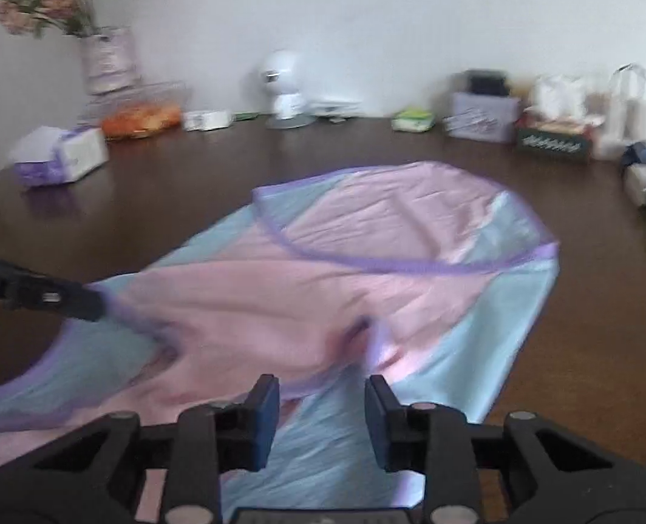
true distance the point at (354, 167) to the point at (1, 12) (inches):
38.8
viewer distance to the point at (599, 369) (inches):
9.7
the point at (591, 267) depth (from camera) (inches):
13.4
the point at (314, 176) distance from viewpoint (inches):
21.0
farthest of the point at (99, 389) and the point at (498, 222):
point at (498, 222)
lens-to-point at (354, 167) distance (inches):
21.8
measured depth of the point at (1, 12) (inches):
30.1
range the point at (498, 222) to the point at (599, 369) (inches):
7.5
